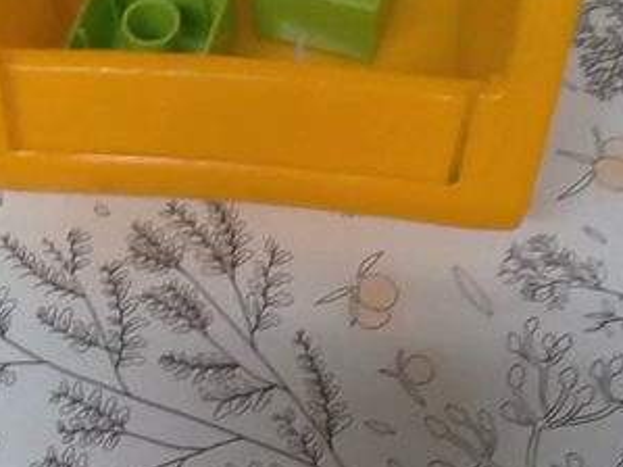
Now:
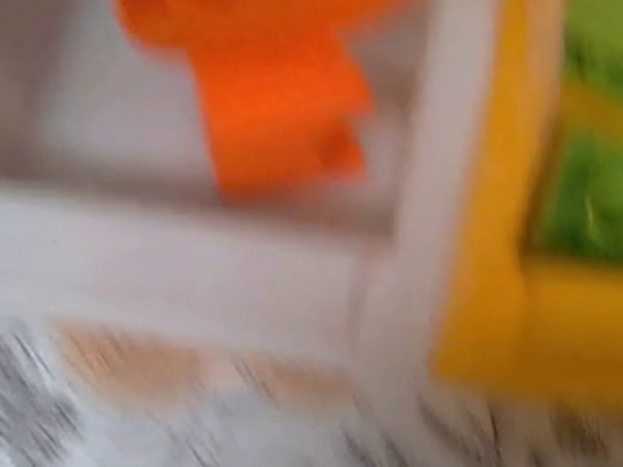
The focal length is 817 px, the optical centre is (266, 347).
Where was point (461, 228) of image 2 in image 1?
out of view
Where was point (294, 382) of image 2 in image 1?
out of view
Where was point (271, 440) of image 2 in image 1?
out of view
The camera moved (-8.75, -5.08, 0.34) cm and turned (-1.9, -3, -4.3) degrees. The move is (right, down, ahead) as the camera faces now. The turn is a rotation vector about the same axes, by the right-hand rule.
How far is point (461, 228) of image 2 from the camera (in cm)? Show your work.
Same point in image 1: out of view, so can't triangulate
Depth by eye ≈ 14.4 cm
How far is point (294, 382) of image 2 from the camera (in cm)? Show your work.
Same point in image 1: out of view, so can't triangulate
Depth by eye ≈ 19.8 cm
